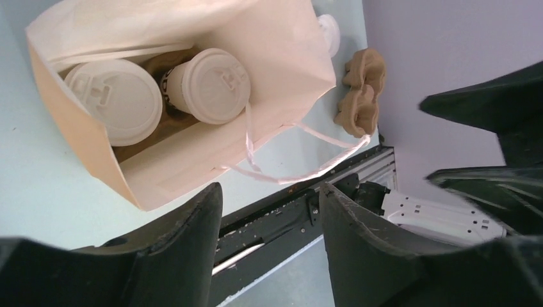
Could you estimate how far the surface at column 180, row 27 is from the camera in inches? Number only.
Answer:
11.0
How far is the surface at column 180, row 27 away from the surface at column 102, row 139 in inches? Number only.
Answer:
6.8
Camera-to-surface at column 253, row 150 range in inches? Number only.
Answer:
9.2
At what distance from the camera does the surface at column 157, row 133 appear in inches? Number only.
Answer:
15.3
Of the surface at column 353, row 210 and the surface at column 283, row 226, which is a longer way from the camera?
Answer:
surface at column 283, row 226
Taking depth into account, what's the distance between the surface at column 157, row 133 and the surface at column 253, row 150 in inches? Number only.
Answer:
8.5
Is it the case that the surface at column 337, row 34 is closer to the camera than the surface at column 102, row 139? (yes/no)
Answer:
No
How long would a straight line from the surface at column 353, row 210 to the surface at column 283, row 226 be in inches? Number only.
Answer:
20.3
